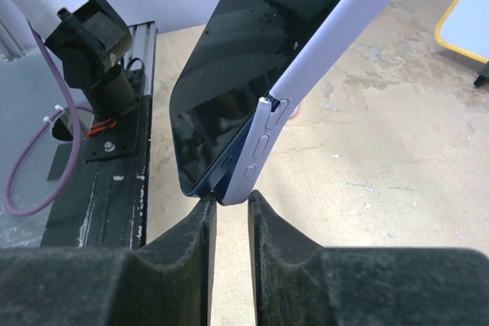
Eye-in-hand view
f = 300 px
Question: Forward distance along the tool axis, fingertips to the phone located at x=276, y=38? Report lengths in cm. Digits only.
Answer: 0.8

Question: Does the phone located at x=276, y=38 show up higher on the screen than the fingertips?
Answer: yes

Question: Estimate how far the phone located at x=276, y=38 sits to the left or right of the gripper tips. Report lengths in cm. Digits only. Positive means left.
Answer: -1.4

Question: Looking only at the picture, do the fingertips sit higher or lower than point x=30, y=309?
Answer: higher

